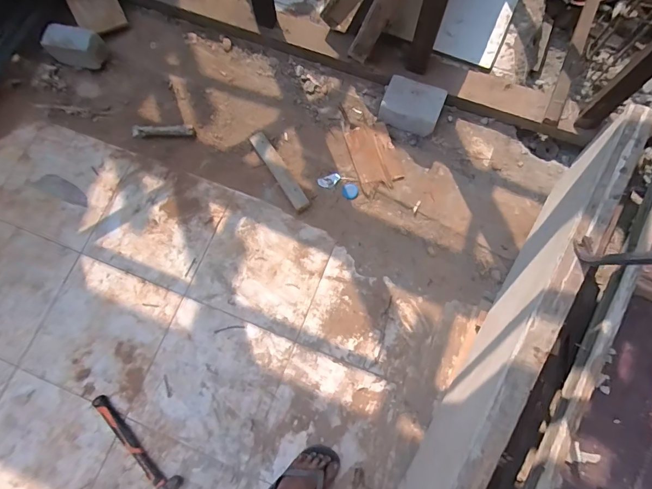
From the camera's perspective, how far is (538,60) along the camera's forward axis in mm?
1516

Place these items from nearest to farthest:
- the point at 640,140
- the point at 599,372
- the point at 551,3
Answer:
the point at 640,140, the point at 599,372, the point at 551,3

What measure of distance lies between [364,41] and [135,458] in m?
1.435

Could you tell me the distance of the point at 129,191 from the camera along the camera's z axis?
4.448 ft

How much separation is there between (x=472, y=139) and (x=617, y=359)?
0.789m

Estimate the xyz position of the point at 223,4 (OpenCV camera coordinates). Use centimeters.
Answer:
(-39.4, -92.6, 147.9)

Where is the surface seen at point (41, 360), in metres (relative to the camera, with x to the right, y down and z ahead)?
(-0.877, 0.359, 1.186)

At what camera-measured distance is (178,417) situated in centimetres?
115.3

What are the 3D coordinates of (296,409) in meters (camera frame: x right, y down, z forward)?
(-0.089, 0.500, 1.161)

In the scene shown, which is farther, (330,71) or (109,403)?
(330,71)

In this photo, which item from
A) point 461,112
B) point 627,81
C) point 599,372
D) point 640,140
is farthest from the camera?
point 461,112

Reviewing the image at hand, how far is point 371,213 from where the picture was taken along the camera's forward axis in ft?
4.253

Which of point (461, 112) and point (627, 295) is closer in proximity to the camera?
point (627, 295)

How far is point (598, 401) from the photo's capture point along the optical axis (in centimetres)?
100.0

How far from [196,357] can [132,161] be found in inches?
28.91

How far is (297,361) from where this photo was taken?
118.4 centimetres

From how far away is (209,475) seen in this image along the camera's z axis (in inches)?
43.87

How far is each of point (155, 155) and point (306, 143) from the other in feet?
1.778

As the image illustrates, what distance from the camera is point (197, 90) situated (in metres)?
1.467

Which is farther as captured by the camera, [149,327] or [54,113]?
[54,113]

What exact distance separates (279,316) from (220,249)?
299mm

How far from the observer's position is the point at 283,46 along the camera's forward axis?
1428 mm

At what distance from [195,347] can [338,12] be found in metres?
1.195
